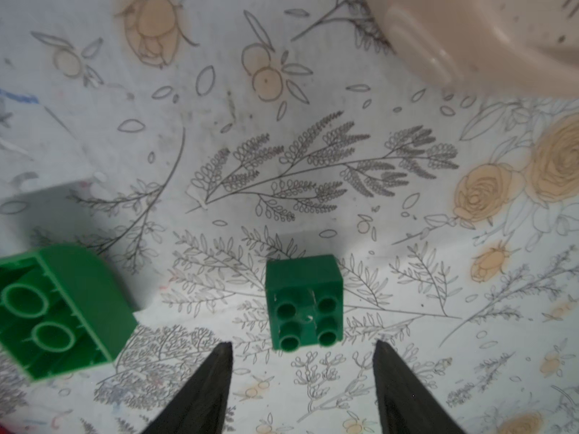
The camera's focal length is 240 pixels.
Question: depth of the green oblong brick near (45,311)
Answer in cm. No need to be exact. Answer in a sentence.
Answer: The z-distance from the camera to the green oblong brick near (45,311) is 9 centimetres.

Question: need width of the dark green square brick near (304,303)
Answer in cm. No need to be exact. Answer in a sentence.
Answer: A grasp on the dark green square brick near (304,303) requires a jaw opening of about 3 centimetres.

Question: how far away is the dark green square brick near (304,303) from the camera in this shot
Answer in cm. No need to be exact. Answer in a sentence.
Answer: Relative to the camera, the dark green square brick near (304,303) sits at a depth of 10 centimetres.

